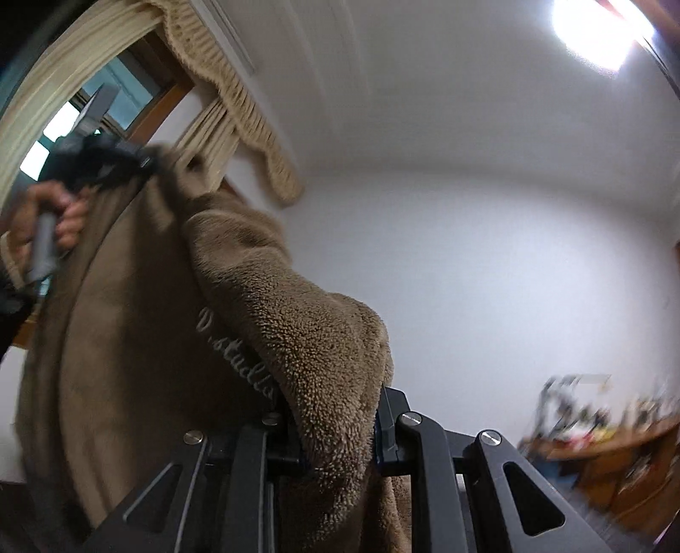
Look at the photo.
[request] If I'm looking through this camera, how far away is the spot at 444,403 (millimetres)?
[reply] About 1552 millimetres
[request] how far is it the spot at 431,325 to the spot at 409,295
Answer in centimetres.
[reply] About 26.9 centimetres
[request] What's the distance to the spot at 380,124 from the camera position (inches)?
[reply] About 70.4 inches
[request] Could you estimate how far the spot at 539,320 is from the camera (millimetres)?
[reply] About 1538 millimetres
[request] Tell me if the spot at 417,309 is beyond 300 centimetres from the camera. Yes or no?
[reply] No
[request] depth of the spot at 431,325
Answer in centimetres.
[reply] About 174.3 centimetres
